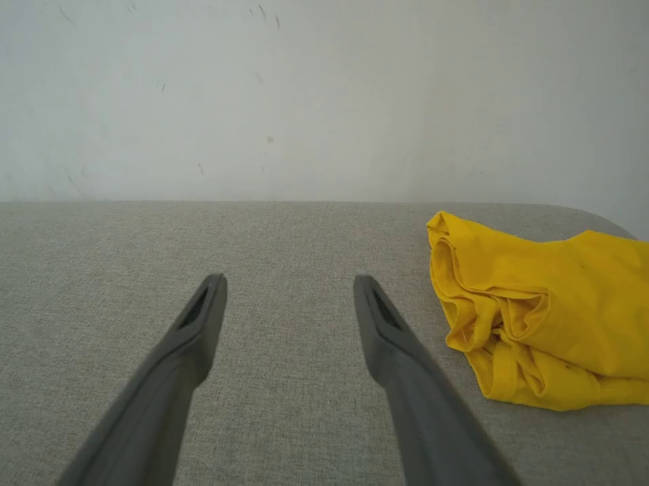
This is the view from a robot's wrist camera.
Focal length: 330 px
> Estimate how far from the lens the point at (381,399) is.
I'd say 20 cm.
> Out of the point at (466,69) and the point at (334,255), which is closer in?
It looks like the point at (334,255) is nearer.
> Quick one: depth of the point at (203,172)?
It's 54 cm away.
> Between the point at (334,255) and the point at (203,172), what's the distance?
Looks like 34 cm.
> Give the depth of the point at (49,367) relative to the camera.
20 cm, roughly.
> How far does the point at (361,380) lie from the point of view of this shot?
21 cm from the camera.
